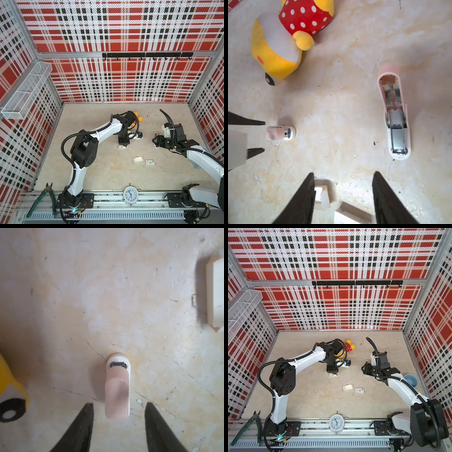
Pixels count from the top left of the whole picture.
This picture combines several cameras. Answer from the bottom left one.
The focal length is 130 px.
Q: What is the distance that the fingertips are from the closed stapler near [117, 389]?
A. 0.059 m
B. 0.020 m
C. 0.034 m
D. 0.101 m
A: B. 0.020 m
